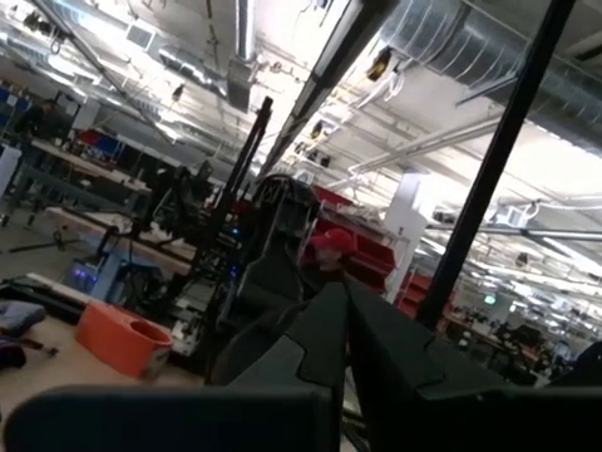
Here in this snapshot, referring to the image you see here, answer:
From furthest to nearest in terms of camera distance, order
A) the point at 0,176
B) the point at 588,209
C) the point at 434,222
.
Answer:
1. the point at 434,222
2. the point at 588,209
3. the point at 0,176

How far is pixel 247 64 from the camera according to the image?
12.190 ft

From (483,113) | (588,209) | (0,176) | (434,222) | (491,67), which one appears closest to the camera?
(491,67)

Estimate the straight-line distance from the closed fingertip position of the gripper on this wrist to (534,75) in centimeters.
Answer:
80.0

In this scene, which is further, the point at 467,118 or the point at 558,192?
the point at 558,192

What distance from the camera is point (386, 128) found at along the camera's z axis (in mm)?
3888

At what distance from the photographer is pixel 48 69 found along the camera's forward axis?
14.437ft

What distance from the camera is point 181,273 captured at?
1.847 metres

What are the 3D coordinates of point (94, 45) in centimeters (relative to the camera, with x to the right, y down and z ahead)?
(-221.9, -193.6, 436.6)

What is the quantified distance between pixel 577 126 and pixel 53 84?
4.872 meters

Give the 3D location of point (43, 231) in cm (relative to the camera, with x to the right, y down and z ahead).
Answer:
(-227.7, 5.0, 358.2)

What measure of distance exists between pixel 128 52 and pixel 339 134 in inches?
94.75

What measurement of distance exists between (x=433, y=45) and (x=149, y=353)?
7.140 ft

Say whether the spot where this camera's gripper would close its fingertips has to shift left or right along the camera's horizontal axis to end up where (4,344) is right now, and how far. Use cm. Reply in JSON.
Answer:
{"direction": "left", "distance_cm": 36.8}

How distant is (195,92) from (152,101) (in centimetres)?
48.6

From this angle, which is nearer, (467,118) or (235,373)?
(235,373)

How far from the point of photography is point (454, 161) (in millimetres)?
3838

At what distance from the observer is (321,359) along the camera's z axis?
2.51 inches

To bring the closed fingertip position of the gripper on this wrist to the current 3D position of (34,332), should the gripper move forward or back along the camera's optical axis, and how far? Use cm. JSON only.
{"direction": "forward", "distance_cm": 49.6}

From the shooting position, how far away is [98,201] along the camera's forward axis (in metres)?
3.071

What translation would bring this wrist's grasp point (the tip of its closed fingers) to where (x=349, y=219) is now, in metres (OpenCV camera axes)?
(0.404, -0.079, 3.388)

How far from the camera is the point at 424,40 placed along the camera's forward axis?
85.90 inches

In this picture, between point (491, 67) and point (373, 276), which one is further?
point (373, 276)

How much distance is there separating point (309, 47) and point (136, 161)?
221.0 centimetres

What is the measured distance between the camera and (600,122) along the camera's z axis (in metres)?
2.219

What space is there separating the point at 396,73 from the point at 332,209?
1185 millimetres

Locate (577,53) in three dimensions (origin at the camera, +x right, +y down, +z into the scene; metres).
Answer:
(1.527, -0.952, 2.210)
